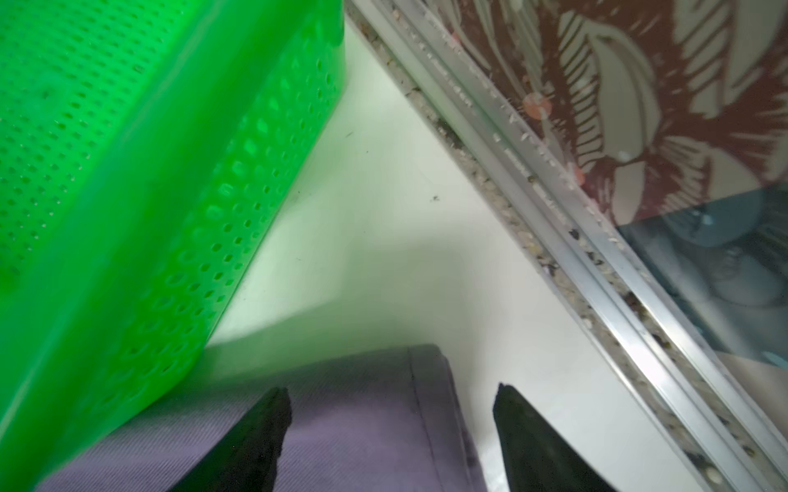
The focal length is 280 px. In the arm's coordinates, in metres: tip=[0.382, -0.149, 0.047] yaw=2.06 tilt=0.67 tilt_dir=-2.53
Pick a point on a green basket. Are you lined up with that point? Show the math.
Green basket: pixel (121, 134)
Spot straight below the gripper: (400, 375)
Gap right in the picture: about -0.038 m
Gap up in the picture: about 0.056 m
Picture right, in the arm's axes = (cos(yaw), sin(yaw)) = (cos(2.06), sin(2.06)) = (-0.470, 0.883)
Picture up, in the arm's axes = (-sin(yaw), cos(yaw)) = (-0.883, -0.470)
Move = gap right * picture right + gap up * picture up = -0.038 * (-0.470, 0.883) + 0.056 * (-0.883, -0.470) = (-0.032, -0.060) m
New position = tip + move = (0.382, -0.149) + (-0.032, -0.060) = (0.350, -0.209) m
Distance to move = sqrt((-0.032)^2 + (-0.060)^2) = 0.068 m
Lined up (within 0.02 m)? 0.068 >= 0.02, so no
